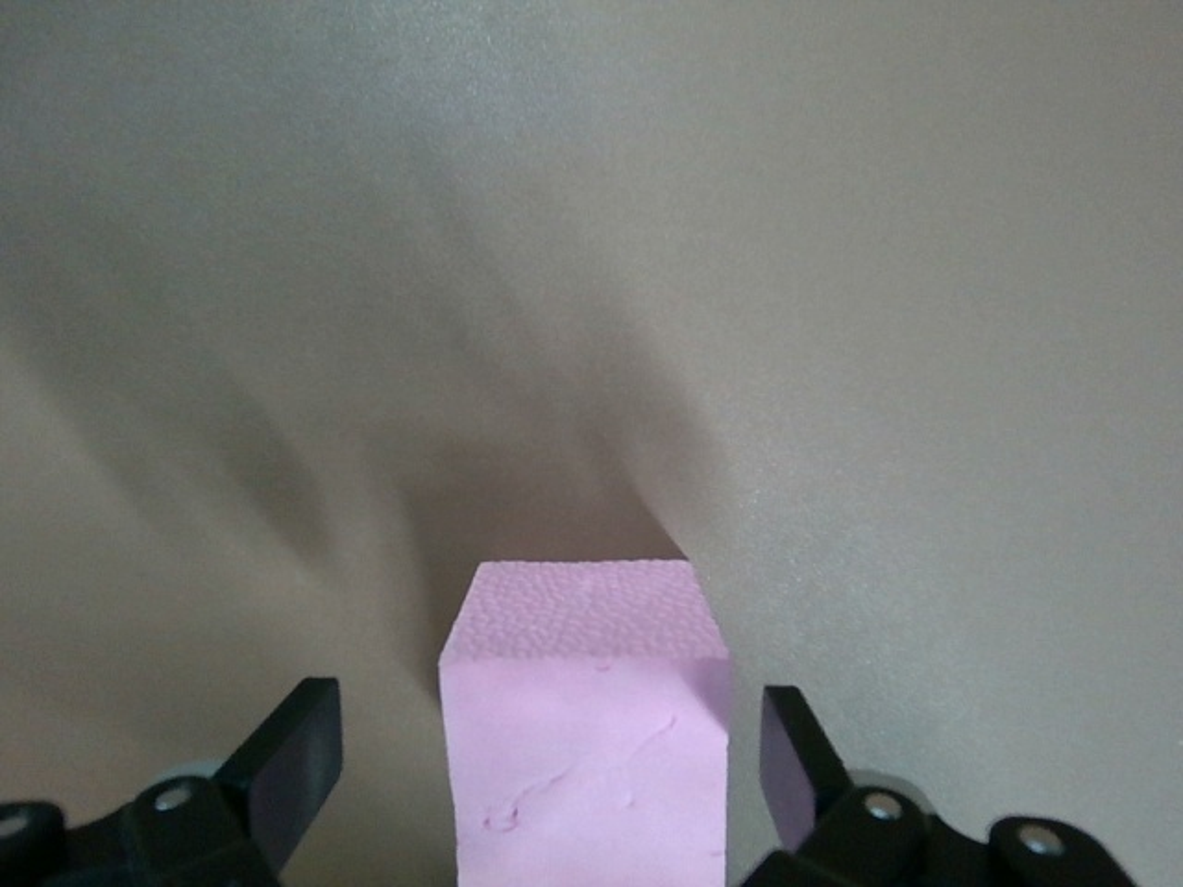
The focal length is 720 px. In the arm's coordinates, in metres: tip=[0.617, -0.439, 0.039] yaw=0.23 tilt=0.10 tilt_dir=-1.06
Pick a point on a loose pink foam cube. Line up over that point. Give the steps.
Loose pink foam cube: at (583, 721)
Going straight down, the gripper lands at: (552, 722)
Gap right in the image ≈ 0.007 m
Gap up in the image ≈ 0.010 m
Image right, in the arm's axes = (cos(yaw), sin(yaw)) = (cos(0.23), sin(0.23)) = (0.974, 0.228)
Image up, in the arm's axes = (-sin(yaw), cos(yaw)) = (-0.228, 0.974)
Move = gap right · image right + gap up · image up = 0.007 · (0.974, 0.228) + 0.010 · (-0.228, 0.974) = (0.005, 0.011) m
Target = tip + move = (0.617, -0.439) + (0.005, 0.011) = (0.622, -0.428) m
Length of the move = √(0.005² + 0.011²) = 0.012 m
Lined up already (within 0.02 m)? 0.012 < 0.02, so yes
